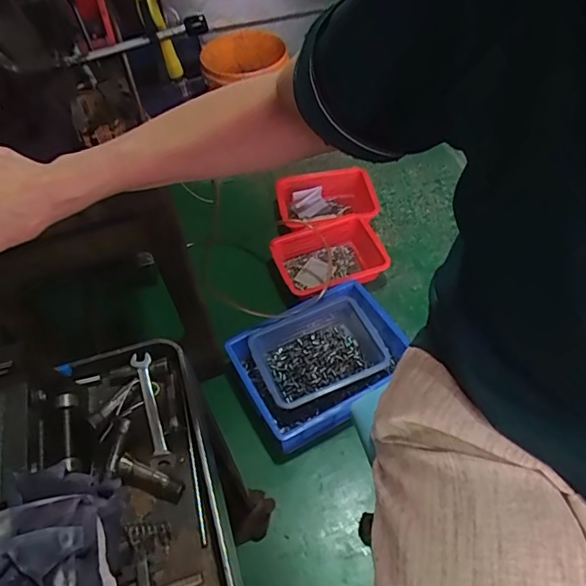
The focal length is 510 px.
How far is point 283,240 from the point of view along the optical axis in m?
1.509

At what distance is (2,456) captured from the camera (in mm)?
425

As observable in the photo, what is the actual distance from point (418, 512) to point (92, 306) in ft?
4.593

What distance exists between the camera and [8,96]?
2.238ft

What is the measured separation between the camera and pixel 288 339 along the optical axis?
136.0 cm

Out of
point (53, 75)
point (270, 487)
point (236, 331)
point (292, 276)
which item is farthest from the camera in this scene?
point (292, 276)

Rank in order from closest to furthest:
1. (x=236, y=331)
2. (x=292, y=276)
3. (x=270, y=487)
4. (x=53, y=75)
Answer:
(x=53, y=75), (x=270, y=487), (x=236, y=331), (x=292, y=276)

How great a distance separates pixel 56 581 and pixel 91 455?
11.68 inches

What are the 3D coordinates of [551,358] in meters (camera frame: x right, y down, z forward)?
(0.139, 0.036, 0.274)

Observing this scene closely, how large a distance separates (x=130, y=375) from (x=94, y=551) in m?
0.333

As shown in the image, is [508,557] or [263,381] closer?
[508,557]

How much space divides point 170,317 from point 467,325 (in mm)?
1606

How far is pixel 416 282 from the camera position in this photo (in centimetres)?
150.9

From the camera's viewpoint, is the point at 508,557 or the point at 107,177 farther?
the point at 107,177

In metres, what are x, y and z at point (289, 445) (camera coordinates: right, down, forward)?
(-0.009, 0.359, 1.195)

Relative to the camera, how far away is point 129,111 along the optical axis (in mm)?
852

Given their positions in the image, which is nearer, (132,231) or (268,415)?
(132,231)

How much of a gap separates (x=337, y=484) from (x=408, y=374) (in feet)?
2.872

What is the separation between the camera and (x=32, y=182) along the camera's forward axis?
14.62 inches

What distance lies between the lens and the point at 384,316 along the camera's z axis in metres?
1.357

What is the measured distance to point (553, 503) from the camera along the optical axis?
33.1 cm

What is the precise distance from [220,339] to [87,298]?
0.466 m

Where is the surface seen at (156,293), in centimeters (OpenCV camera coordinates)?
(-45.7, 0.3, 169.4)
